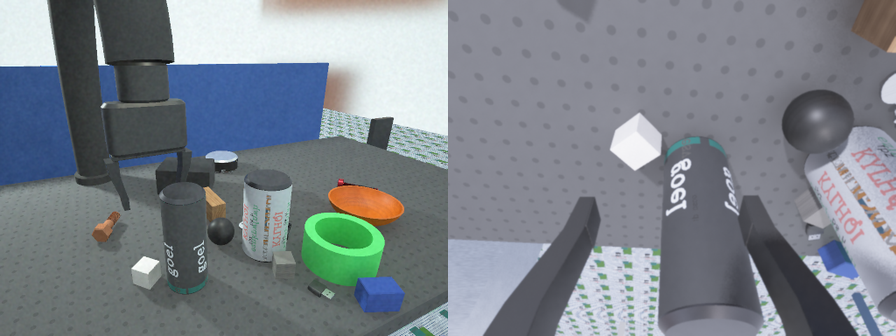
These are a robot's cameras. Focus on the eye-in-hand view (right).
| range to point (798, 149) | 18.0 cm |
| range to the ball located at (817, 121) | 16.0 cm |
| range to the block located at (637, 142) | 18.6 cm |
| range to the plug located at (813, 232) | 28.9 cm |
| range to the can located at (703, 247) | 13.6 cm |
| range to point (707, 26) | 15.9 cm |
